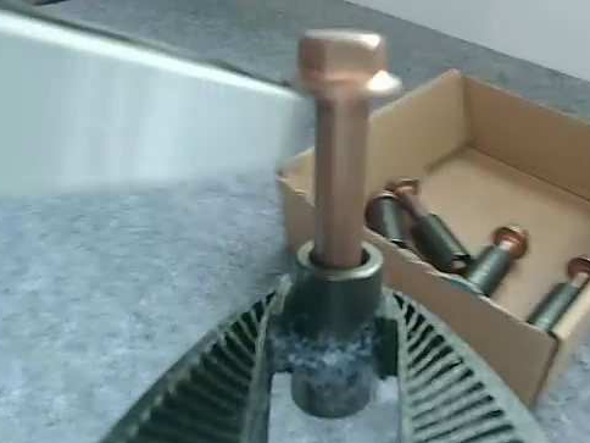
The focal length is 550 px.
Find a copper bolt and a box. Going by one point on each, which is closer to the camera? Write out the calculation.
Copper bolt: at (341, 64), depth: about 8.9 cm
Box: at (497, 159), depth: about 36.1 cm
Comparison: 8.9 < 36.1
Closer: copper bolt
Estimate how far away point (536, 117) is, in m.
0.329
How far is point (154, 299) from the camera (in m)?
0.269
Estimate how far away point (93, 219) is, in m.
0.314
